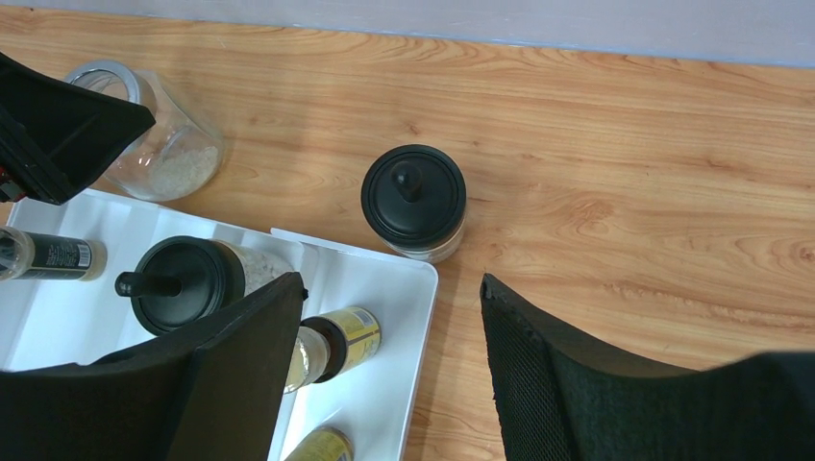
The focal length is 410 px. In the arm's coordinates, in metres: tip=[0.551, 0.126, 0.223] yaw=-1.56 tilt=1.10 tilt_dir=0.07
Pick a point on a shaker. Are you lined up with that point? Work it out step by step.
Shaker: pixel (414, 191)
Going straight down, the gripper lands at: (425, 306)
Gap right in the picture ≈ 0.004 m
Gap up in the picture ≈ 0.054 m
Picture right, in the arm's axes = (cos(yaw), sin(yaw)) = (cos(-1.56), sin(-1.56)) = (0.011, -1.000)
Picture up, in the arm's axes = (-sin(yaw), cos(yaw)) = (1.000, 0.011)
Move = gap right * picture right + gap up * picture up = 0.004 * (0.011, -1.000) + 0.054 * (1.000, 0.011) = (0.054, -0.003) m
Target = tip + move = (0.551, 0.126) + (0.054, -0.003) = (0.605, 0.123) m
Distance to move = sqrt(0.054^2 + (-0.003)^2) = 0.054 m
Lined up (within 0.02 m)? 0.054 >= 0.02, so no
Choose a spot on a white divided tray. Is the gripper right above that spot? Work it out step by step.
White divided tray: pixel (69, 322)
Going straight down, the gripper lands at: (425, 306)
Gap right in the picture ≈ -0.323 m
Gap up in the picture ≈ -0.014 m
Picture right, in the arm's axes = (cos(yaw), sin(yaw)) = (cos(-1.56), sin(-1.56)) = (0.011, -1.000)
Picture up, in the arm's axes = (-sin(yaw), cos(yaw)) = (1.000, 0.011)
Move = gap right * picture right + gap up * picture up = -0.323 * (0.011, -1.000) + (-0.014) * (1.000, 0.011) = (-0.018, 0.323) m
Target = tip + move = (0.551, 0.126) + (-0.018, 0.323) = (0.533, 0.449) m
Distance to move = sqrt((-0.018)^2 + 0.323^2) = 0.324 m
Lined up (within 0.02 m)? 0.324 >= 0.02, so no
